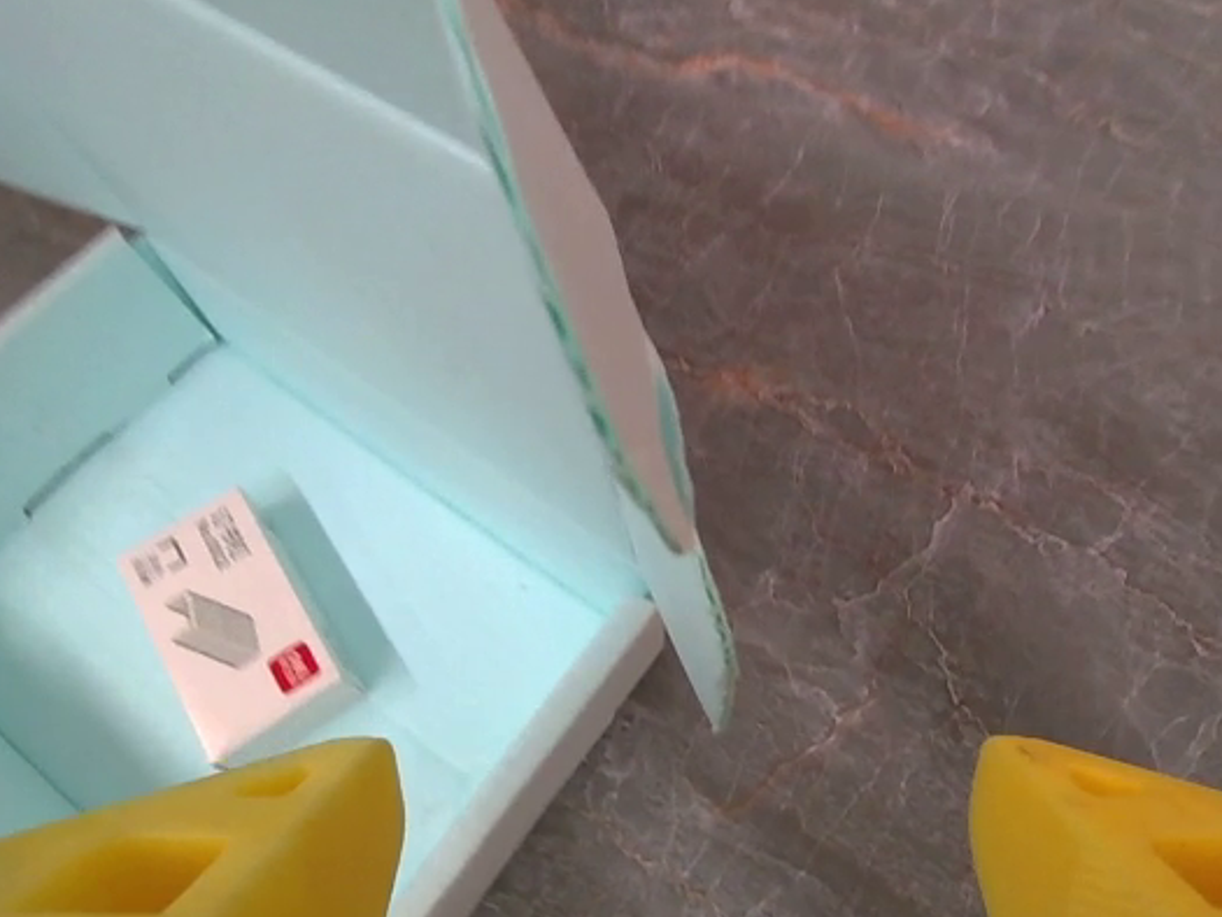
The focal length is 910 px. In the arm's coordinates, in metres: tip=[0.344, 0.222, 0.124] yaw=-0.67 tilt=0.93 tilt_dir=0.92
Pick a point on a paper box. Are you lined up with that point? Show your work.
Paper box: pixel (357, 317)
Where the gripper would land if lowered straight down: (700, 845)
Error right in the image: about -0.056 m
Error up in the image: about 0.077 m
Image right, in the arm's axes = (cos(yaw), sin(yaw)) = (cos(-0.67), sin(-0.67)) = (0.784, -0.621)
Image up, in the arm's axes = (-sin(yaw), cos(yaw)) = (0.621, 0.784)
Move = error right * image right + error up * image up = -0.056 * (0.784, -0.621) + 0.077 * (0.621, 0.784) = (0.004, 0.095) m
New position = tip + move = (0.344, 0.222) + (0.004, 0.095) = (0.348, 0.317) m
Distance to move = sqrt(0.004^2 + 0.095^2) = 0.095 m
Lined up (within 0.02 m)? 0.095 >= 0.02, so no
